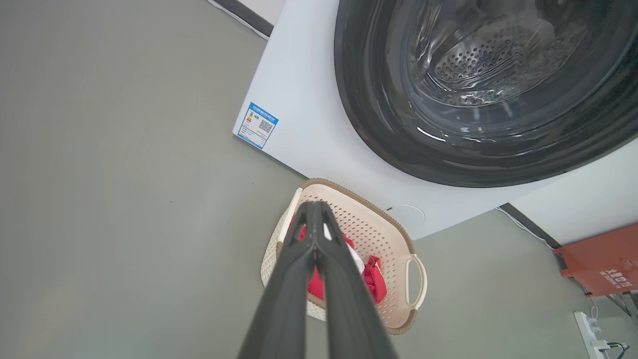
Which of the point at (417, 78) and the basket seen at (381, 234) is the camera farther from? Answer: basket seen at (381, 234)
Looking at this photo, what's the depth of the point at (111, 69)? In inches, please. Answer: 21.4
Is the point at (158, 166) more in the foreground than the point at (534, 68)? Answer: no
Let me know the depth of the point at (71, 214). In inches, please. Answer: 14.7
